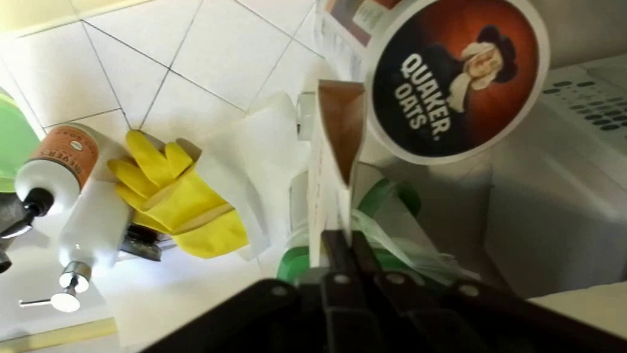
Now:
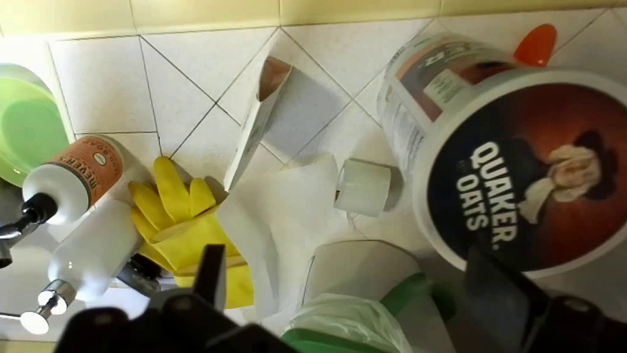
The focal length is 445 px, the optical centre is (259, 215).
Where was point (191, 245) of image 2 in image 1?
[179, 204]
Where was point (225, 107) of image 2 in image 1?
[179, 71]
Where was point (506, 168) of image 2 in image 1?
[431, 72]
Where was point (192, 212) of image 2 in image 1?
[173, 174]
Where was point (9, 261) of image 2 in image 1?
[9, 263]
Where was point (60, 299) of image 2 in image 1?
[80, 278]
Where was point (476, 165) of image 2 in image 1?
[406, 75]
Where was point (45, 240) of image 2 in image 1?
[34, 237]
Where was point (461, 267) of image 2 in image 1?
[415, 161]
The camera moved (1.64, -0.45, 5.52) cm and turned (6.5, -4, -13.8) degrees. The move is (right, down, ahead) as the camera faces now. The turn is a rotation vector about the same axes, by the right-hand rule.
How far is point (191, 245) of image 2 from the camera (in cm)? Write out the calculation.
Same point in image 1: (179, 204)
Lens distortion: small
Corrected for the turn = (179, 204) rotated by (-6.5, 4, 13.8) degrees = (209, 239)
Parallax in x = 209 - 191 = 18 px
Pixels from centre = 209 - 259 = -50 px
Depth = (focal length * move right - pixels from centre * move ahead) / parallax = (445 * 1.64 - (-50) * 5.52) / 18 = (729.8 - (-276)) / 18 = 1005.8 / 18 = 55.9 cm
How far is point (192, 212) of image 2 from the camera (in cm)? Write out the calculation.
Same point in image 1: (173, 174)
Lens distortion: small
Corrected for the turn = (173, 174) rotated by (-6.5, 4, 13.8) degrees = (211, 209)
Parallax in x = 211 - 192 = 19 px
Pixels from centre = 211 - 259 = -48 px
Depth = (focal length * move right - pixels from centre * move ahead) / parallax = (445 * 1.64 - (-48) * 5.52) / 19 = (729.8 - (-264.96)) / 19 = 994.76 / 19 = 52.4 cm
